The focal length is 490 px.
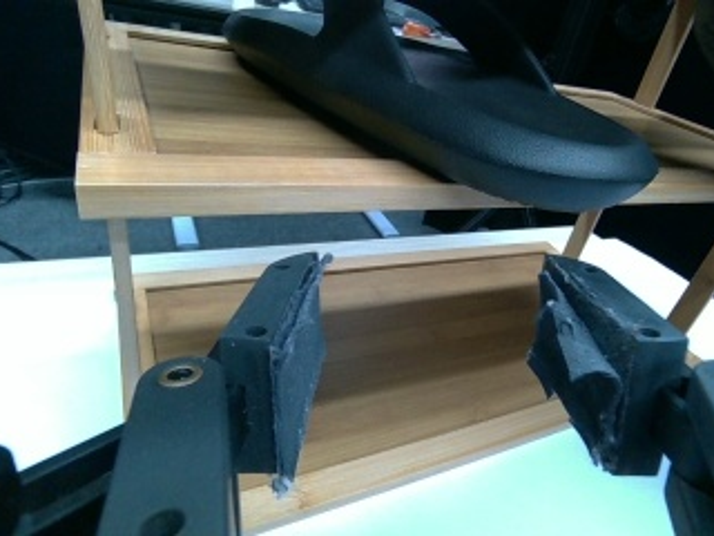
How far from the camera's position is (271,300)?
0.087 m

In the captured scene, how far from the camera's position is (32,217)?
1.597 m

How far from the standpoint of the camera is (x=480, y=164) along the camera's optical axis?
147 mm

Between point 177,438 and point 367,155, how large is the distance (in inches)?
5.80

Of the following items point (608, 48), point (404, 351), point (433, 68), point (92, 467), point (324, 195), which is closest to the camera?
point (92, 467)

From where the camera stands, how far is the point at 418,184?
0.161 m

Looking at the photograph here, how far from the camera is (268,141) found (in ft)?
0.601

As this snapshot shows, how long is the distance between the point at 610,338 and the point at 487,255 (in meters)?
0.457

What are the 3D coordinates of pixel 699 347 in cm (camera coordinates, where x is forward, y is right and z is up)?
(45.7, 34.1, -7.9)

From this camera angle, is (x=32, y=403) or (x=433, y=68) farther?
(x=32, y=403)

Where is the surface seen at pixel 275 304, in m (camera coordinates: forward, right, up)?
(0.085, -0.014, -0.006)

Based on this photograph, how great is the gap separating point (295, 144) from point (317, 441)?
18.3 centimetres

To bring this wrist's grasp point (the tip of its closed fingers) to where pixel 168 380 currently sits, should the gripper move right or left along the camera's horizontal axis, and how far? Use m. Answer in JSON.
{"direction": "left", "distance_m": 0.044}

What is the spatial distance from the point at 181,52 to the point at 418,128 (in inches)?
7.26

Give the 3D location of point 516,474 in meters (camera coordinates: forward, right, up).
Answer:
(0.298, 0.101, -0.130)

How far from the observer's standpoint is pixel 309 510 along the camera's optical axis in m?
0.254

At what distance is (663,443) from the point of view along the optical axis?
70mm

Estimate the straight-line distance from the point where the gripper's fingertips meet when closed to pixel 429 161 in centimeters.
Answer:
6.7

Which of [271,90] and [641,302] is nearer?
[641,302]

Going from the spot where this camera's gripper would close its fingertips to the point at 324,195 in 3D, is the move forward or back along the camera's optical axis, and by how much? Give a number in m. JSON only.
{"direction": "forward", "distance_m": 0.037}

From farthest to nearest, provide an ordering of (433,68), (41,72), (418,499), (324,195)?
(41,72), (418,499), (433,68), (324,195)

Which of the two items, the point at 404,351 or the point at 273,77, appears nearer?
the point at 273,77

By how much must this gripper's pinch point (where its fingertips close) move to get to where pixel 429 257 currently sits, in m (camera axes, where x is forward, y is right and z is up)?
(0.382, 0.057, 0.018)

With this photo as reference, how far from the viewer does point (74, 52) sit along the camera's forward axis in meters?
1.434

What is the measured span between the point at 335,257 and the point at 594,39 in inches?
51.29

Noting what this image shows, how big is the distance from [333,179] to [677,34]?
1.376 feet

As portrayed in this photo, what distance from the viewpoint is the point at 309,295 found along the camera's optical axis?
0.092 metres
